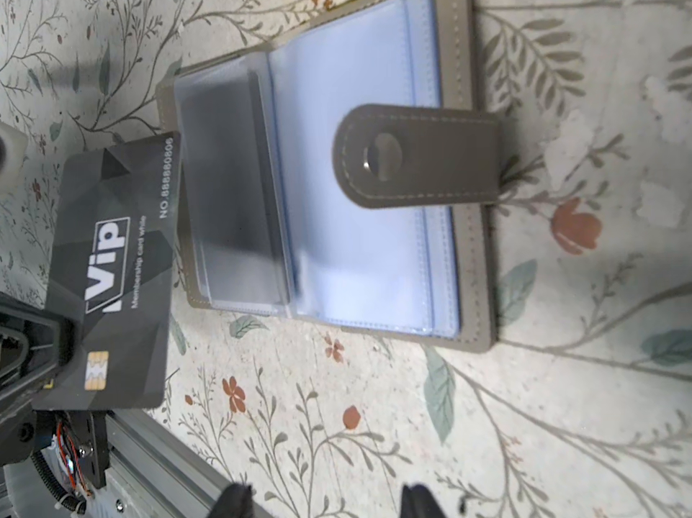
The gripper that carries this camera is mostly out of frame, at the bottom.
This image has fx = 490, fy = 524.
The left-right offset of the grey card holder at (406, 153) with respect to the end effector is 1.9 cm to the right.
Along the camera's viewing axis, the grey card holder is 10.8 cm out.
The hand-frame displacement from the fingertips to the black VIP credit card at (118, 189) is 7.1 cm to the left, 2.5 cm up and 9.7 cm forward.
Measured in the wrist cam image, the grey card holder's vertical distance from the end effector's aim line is 5.4 cm up.
